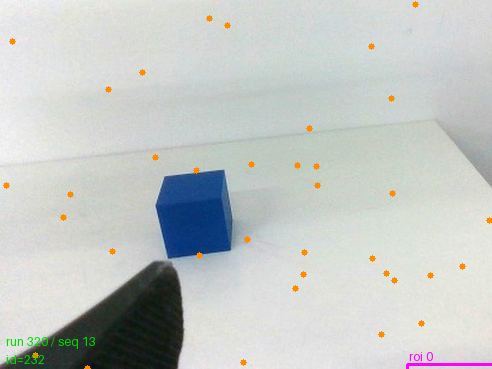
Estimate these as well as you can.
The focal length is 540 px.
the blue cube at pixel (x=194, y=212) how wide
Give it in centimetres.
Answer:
5.7
